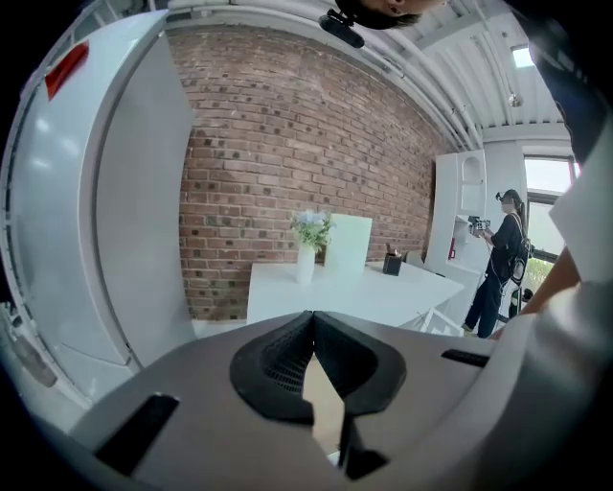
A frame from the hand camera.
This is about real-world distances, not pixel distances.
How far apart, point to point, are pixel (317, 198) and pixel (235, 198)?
About 0.442 meters
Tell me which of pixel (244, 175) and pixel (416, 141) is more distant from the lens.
Pixel (416, 141)
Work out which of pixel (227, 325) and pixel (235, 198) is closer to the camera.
Pixel (235, 198)
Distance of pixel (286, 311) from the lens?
About 0.394 meters
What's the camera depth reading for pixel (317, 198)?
About 0.802 meters
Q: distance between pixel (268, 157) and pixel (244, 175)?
About 0.154 meters
